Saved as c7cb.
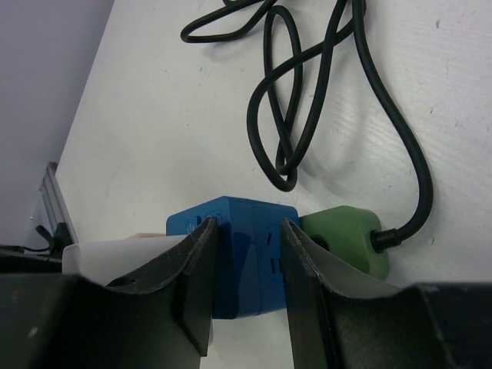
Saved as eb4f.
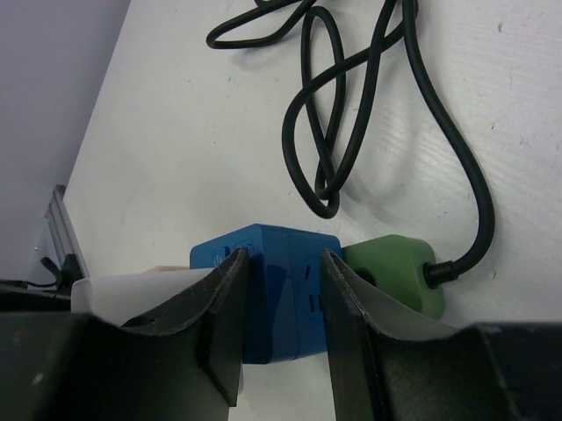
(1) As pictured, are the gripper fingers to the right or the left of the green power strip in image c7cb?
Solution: Left.
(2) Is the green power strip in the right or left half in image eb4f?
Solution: Right.
